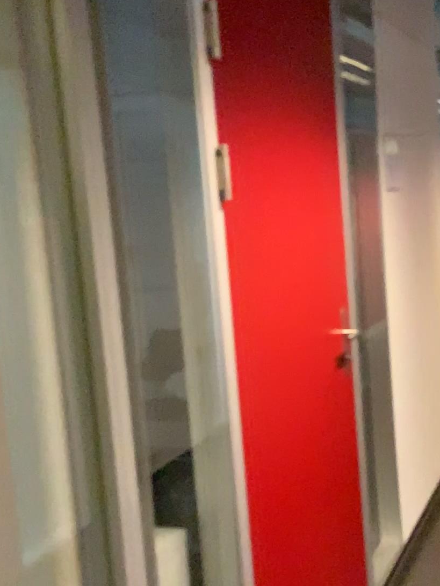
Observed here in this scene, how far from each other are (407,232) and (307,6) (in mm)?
1348

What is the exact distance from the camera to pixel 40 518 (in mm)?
1271

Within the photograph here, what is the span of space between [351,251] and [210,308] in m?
1.32

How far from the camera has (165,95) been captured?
182cm

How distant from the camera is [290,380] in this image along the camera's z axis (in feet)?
7.41

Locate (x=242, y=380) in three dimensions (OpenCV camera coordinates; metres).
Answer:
(0.05, 0.20, 1.94)

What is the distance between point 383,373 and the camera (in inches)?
127

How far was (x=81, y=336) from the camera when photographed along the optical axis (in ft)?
3.99

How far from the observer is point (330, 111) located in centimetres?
267

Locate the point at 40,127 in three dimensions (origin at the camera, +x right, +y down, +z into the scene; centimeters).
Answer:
(-25, -23, 120)

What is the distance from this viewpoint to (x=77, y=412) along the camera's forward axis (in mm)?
1253

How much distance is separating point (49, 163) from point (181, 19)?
73 cm

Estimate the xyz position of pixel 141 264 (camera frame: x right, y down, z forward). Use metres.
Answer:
(-0.17, -0.06, 1.91)

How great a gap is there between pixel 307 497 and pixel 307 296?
561 mm

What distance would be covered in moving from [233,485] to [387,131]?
1840 millimetres

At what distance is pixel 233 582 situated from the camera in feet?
6.23

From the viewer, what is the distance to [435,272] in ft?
13.5
